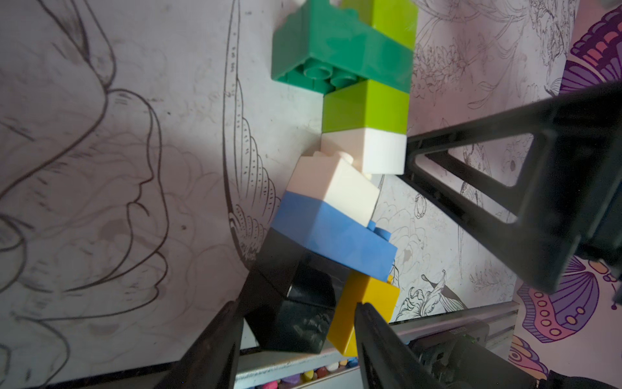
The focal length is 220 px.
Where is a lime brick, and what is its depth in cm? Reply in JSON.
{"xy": [368, 104], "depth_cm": 9.7}
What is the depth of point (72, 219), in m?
0.07
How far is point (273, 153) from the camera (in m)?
0.11
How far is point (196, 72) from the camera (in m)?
0.09
